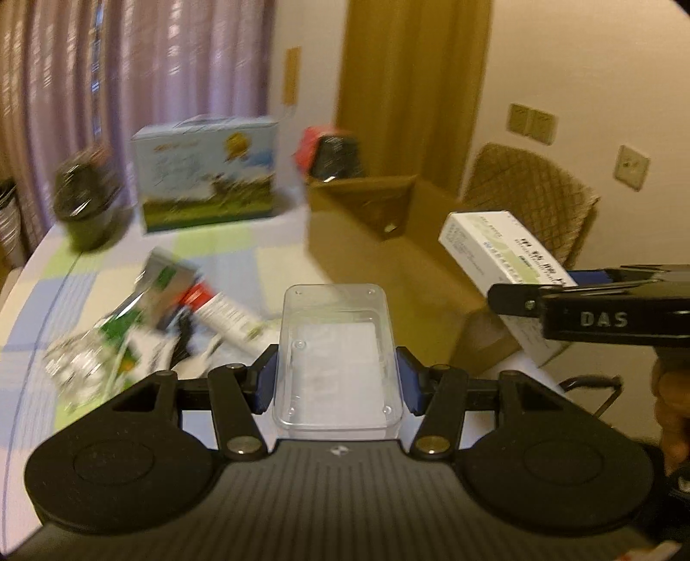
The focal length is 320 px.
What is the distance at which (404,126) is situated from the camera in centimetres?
85.0

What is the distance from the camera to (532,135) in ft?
2.450

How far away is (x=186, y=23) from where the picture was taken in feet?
3.189

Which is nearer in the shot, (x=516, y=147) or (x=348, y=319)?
(x=348, y=319)

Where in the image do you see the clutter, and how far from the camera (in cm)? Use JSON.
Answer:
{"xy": [173, 311], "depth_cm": 39.6}

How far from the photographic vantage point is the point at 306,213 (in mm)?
697

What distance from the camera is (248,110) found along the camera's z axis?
132.2 cm

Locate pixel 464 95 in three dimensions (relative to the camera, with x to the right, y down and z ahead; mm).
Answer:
(401, -573, 864)

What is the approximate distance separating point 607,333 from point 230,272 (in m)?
0.493

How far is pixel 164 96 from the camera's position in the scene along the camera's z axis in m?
1.135

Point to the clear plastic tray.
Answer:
(339,358)

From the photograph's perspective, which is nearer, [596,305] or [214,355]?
[596,305]

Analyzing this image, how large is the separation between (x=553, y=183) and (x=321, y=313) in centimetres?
80.9

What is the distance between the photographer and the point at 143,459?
48 millimetres

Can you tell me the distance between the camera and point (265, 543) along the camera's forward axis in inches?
1.38

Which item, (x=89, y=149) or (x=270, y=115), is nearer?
(x=89, y=149)

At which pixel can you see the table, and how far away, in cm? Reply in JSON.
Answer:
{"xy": [276, 255], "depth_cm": 54.9}

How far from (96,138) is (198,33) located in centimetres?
65.6

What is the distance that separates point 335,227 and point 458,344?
232 mm

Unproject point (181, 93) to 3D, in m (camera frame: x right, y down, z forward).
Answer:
(-0.706, -0.810, 1.154)
